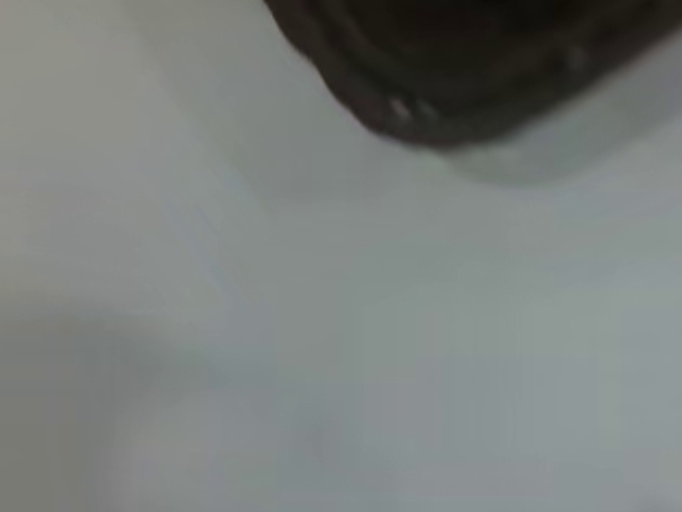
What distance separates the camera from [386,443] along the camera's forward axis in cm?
39.3

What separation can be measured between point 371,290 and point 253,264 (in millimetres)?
38

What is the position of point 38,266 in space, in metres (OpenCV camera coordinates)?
(-0.096, 0.004, 0.428)

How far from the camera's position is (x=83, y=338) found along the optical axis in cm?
42.1

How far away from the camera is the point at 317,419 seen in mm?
399

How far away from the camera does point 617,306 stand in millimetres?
380

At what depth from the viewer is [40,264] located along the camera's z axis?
42.8 cm

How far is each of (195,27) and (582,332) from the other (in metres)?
0.155

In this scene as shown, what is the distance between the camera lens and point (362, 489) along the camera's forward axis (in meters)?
0.393

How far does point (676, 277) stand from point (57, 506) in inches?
7.97

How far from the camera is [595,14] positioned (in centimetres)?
28.2

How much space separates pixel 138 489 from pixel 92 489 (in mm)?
15

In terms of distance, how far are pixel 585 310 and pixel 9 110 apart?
19.6 cm

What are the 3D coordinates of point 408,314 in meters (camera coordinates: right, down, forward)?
(0.020, 0.018, 0.395)

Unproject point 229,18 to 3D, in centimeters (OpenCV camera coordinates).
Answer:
(-3.5, -7.5, 42.0)

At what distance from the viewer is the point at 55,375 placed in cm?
42.2

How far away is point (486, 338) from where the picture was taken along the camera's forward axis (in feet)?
1.274

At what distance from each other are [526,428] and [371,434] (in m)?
0.046
